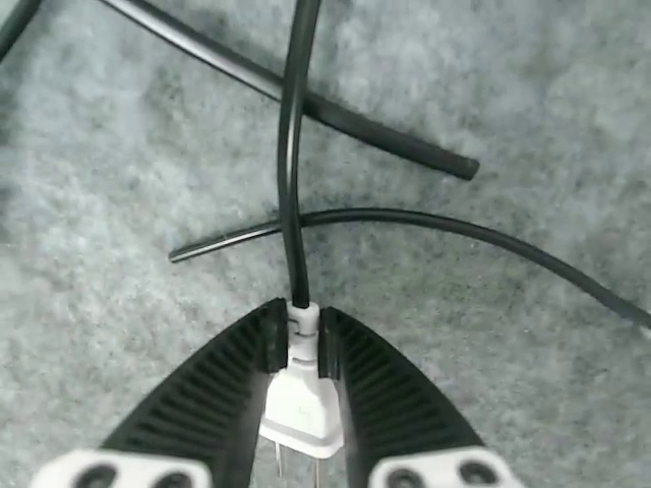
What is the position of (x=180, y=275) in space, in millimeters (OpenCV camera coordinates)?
(-42, 8, 123)

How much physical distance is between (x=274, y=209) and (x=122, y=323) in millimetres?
54

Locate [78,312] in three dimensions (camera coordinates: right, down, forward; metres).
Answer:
(-0.070, 0.019, 0.126)

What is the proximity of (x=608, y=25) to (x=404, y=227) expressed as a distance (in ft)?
0.213

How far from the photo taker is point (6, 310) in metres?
0.126

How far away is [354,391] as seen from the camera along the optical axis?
9.4cm

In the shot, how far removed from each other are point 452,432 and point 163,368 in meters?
0.086

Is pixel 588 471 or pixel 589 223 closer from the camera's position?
pixel 589 223

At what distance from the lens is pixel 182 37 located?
10.2 cm

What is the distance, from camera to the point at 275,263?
0.400 feet

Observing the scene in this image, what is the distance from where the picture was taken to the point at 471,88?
0.108m

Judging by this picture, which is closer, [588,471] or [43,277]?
[43,277]

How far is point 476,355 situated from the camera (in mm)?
131

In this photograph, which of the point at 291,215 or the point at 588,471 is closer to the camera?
the point at 291,215

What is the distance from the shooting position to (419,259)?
0.399ft

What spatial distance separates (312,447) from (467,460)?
64 mm

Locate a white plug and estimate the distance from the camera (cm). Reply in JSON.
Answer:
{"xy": [302, 401], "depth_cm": 12.7}

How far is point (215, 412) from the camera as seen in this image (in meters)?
0.087
